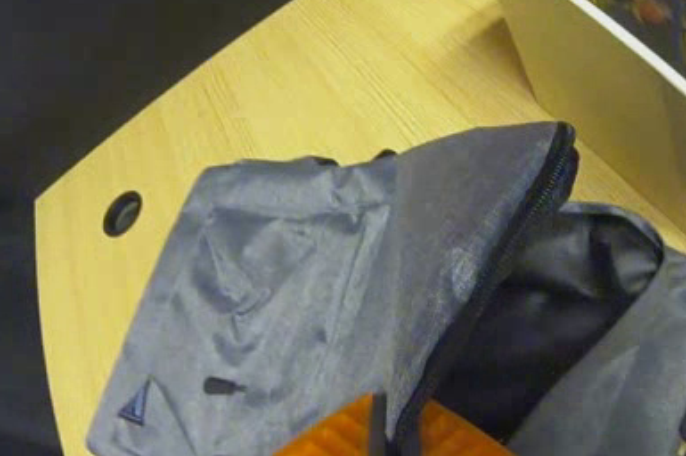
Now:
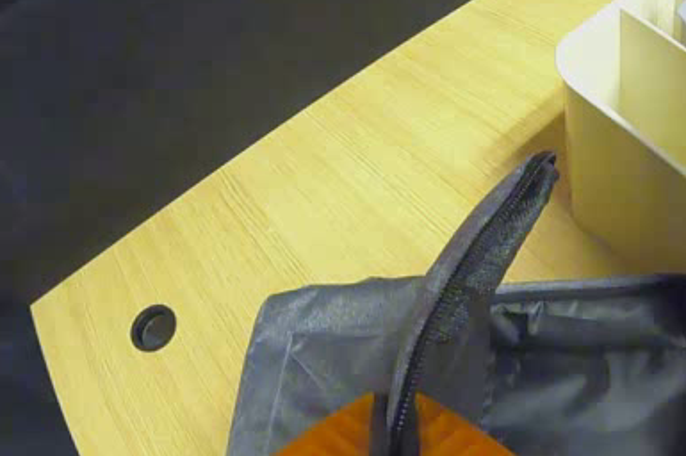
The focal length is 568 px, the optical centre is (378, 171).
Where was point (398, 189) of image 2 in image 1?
[360, 72]
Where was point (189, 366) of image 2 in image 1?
[142, 248]
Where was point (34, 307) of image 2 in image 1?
[37, 202]
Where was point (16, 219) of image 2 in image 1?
[8, 113]
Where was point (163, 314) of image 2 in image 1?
[133, 200]
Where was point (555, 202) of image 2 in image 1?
[518, 81]
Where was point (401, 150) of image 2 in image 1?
[372, 34]
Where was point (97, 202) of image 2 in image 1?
[83, 95]
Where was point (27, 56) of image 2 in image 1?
out of view
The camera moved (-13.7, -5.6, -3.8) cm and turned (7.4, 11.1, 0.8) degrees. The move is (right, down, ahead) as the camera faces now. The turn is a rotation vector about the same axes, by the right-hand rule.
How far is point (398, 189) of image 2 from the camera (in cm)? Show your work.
Same point in image 1: (360, 72)
Lens distortion: too large to triangulate
Depth by eye ≈ 55.6 cm
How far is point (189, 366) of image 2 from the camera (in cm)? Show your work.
Same point in image 1: (142, 248)
Lens distortion: too large to triangulate
Depth by eye ≈ 47.2 cm
